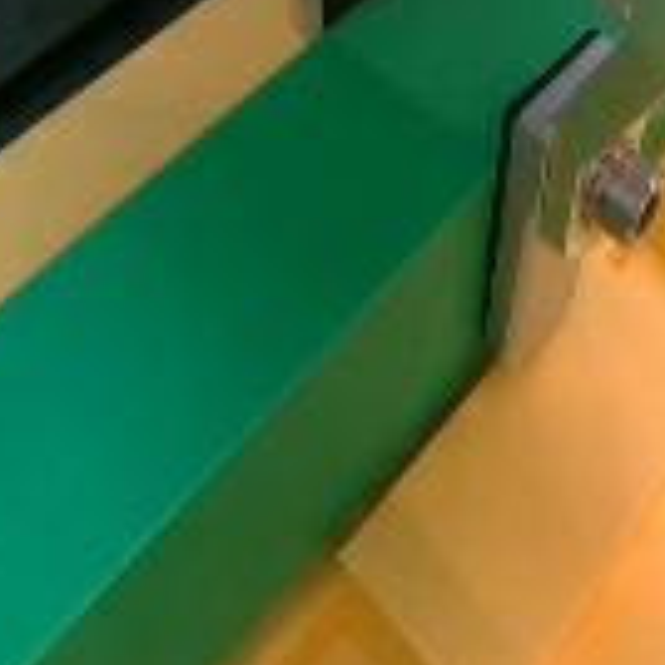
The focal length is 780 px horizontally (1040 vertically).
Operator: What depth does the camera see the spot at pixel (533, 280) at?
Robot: 0.122 meters
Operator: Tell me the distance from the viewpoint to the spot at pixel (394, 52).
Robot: 0.127 meters
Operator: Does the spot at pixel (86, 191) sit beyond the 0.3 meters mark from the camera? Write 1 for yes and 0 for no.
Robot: 0
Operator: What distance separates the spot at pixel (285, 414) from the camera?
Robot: 0.099 meters
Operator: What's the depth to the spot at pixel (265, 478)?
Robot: 0.103 meters
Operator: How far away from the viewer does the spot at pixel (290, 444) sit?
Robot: 0.103 meters
